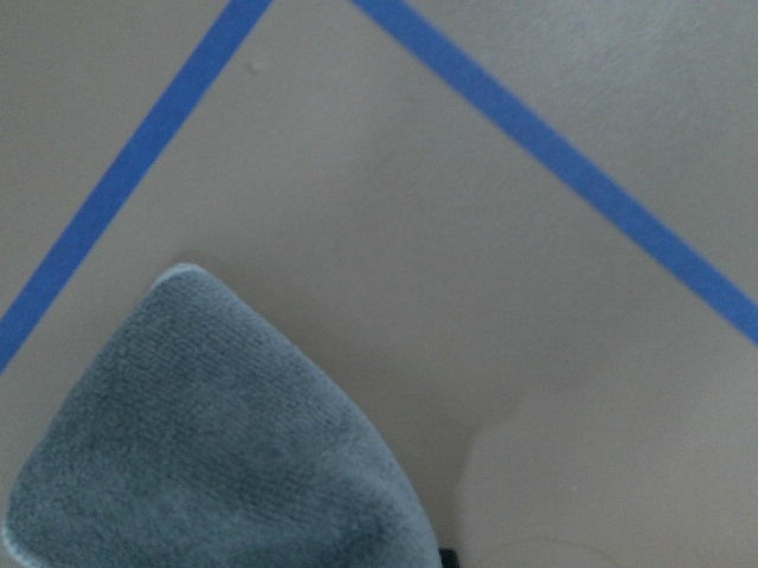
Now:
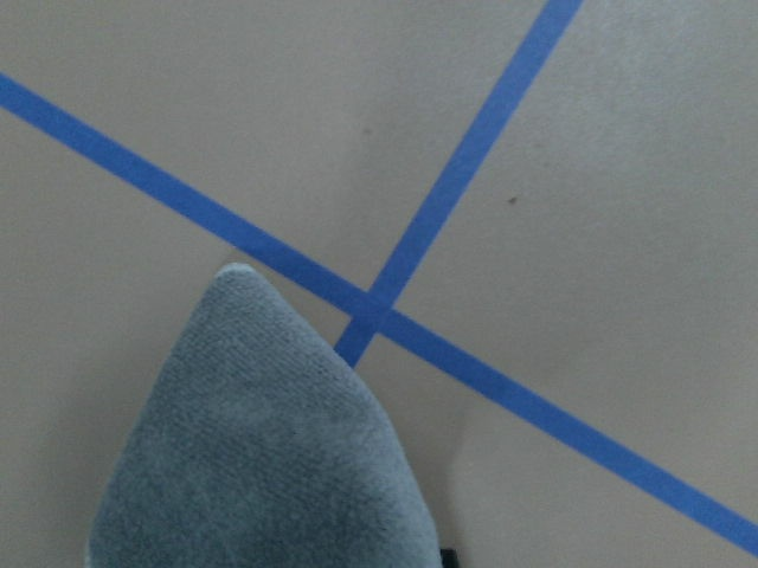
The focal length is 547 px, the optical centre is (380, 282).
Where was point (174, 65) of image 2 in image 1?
out of view
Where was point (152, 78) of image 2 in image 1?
out of view
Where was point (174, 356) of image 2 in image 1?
moved
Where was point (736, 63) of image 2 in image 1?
out of view
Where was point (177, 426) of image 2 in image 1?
moved
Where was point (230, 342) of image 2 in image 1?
moved
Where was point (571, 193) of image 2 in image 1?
out of view
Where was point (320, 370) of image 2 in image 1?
moved
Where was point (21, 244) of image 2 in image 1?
out of view
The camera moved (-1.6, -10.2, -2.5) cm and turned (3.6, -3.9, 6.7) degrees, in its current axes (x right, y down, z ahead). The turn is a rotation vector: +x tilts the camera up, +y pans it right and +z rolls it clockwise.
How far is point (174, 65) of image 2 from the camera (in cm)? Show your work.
Same point in image 1: out of view, so can't triangulate
Estimated depth ≈ 18.6 cm
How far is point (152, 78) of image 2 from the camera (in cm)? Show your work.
Same point in image 1: out of view, so can't triangulate
Estimated depth ≈ 18.6 cm
